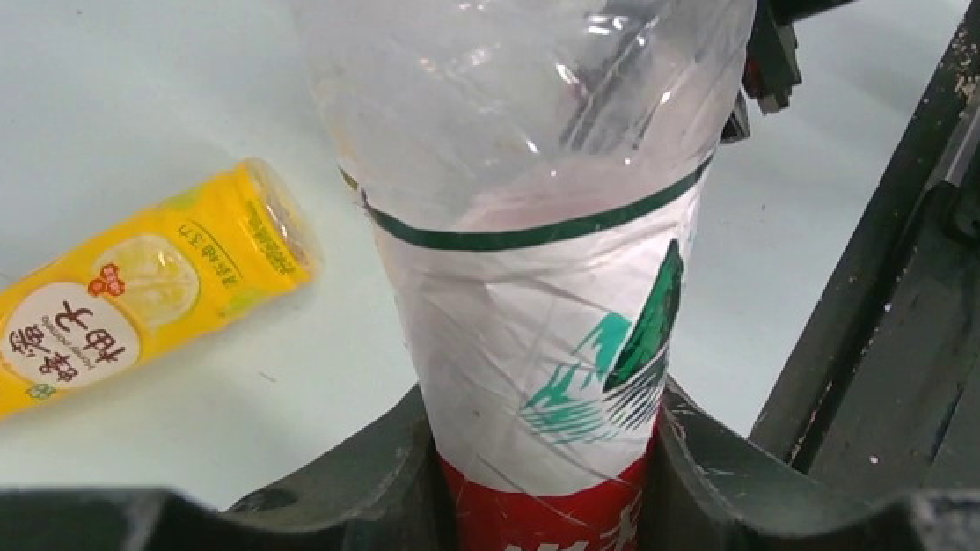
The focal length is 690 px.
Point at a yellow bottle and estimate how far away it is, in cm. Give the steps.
Pixel: (185, 268)
Edges: (105, 233), (164, 352)
Size in the image = sqrt((164 - 105)^2 + (352 - 233)^2) = 133 px
True size: about 6.1 cm
Distance from the camera = focal length * true size / size in the image = 690 * 6.1 / 133 = 31.6 cm
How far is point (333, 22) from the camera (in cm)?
6.5
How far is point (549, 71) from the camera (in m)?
0.066
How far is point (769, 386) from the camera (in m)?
0.390
